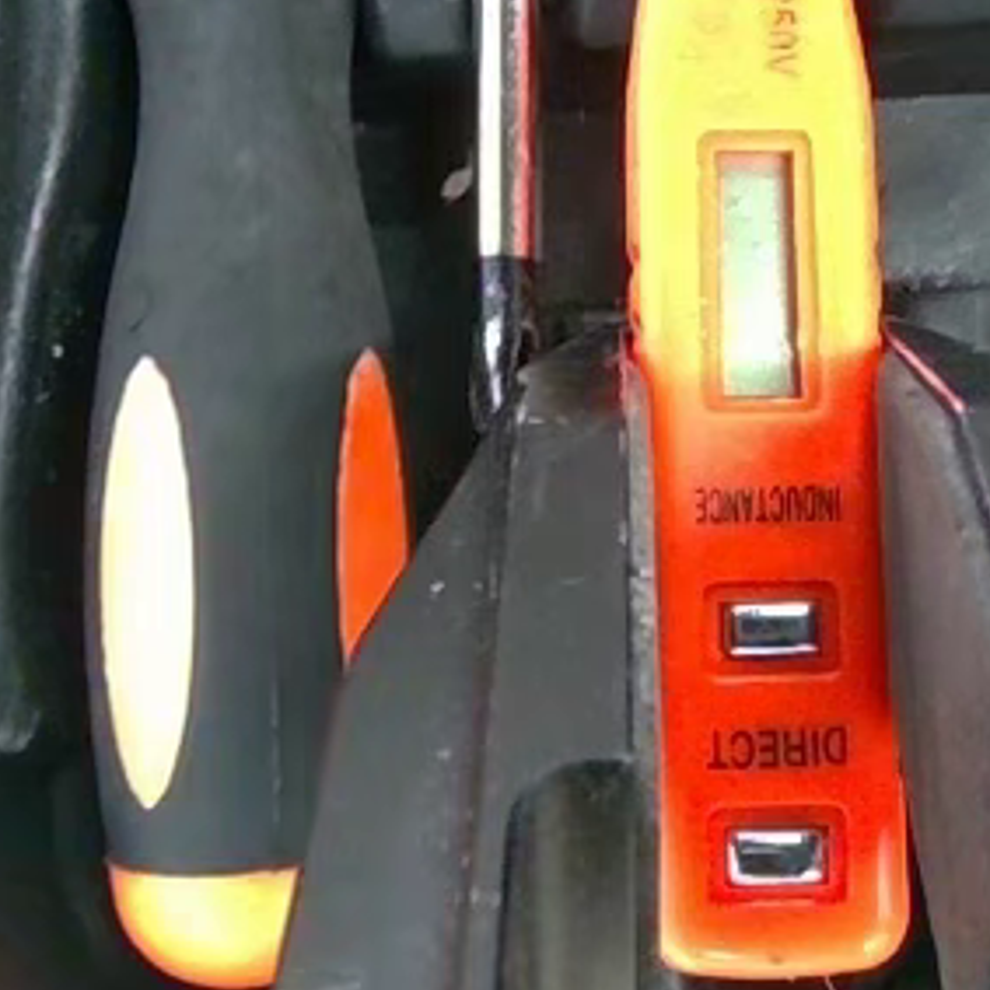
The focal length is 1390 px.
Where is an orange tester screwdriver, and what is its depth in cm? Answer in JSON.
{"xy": [757, 264], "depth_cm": 9.2}
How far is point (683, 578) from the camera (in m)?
0.090
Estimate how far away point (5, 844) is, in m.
0.095
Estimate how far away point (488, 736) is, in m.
0.060
